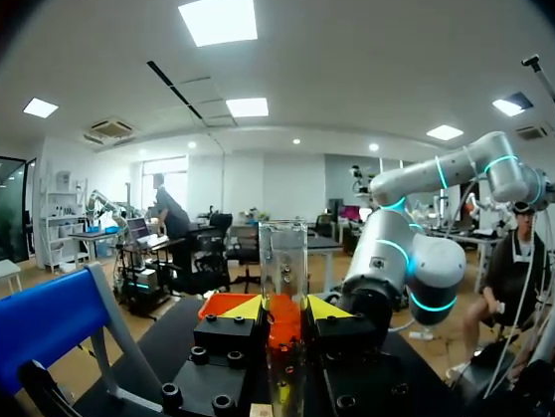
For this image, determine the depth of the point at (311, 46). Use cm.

About 160.5 cm.

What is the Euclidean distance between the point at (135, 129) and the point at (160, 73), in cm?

204.3 cm or so.

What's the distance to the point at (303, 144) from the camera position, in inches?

Estimated at 183.4 in.

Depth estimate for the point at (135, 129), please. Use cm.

Around 323.7 cm.

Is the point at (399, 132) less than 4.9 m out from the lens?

Yes

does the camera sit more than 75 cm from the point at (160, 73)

Yes

